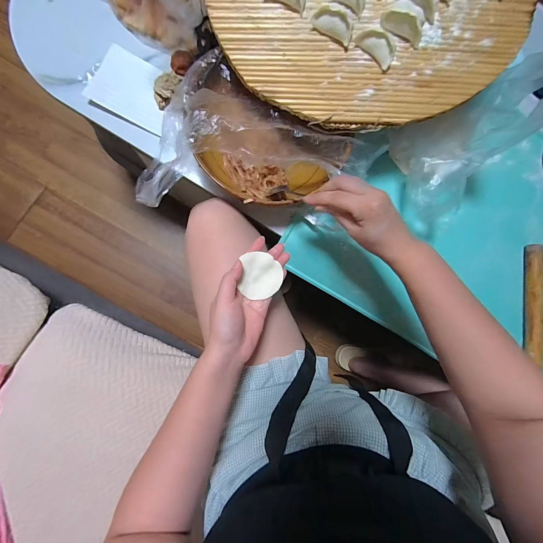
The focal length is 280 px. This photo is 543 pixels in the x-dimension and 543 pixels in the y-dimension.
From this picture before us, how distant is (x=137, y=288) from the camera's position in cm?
84.2

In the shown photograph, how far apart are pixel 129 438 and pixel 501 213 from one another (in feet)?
2.472

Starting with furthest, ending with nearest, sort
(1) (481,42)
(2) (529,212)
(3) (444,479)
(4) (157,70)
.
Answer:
(2) (529,212), (4) (157,70), (1) (481,42), (3) (444,479)

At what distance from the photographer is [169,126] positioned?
1.188ft

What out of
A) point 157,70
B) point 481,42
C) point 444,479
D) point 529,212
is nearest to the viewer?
point 444,479

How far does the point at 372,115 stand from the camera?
0.376 metres

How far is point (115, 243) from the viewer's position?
0.848 m

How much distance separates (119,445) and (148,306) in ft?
1.543

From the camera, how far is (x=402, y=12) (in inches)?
13.83

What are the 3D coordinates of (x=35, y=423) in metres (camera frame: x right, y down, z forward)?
(-0.341, 0.220, 0.400)

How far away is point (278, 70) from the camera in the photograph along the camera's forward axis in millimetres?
378

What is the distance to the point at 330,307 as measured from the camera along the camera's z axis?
2.875 ft

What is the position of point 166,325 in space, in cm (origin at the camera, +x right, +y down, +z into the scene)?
(-32.2, 16.5, 84.8)

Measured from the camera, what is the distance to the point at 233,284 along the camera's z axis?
320 millimetres

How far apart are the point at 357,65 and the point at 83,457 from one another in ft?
2.252

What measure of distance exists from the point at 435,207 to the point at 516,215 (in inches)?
7.19

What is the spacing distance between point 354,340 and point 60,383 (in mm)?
744

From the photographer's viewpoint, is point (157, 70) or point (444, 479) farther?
point (157, 70)

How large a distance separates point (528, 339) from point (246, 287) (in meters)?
0.537

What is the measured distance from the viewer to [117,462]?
0.416 metres

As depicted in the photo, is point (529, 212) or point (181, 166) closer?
point (181, 166)

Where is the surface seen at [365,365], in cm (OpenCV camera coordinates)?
(29.9, 29.9, 87.5)

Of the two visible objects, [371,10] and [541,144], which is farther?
[541,144]
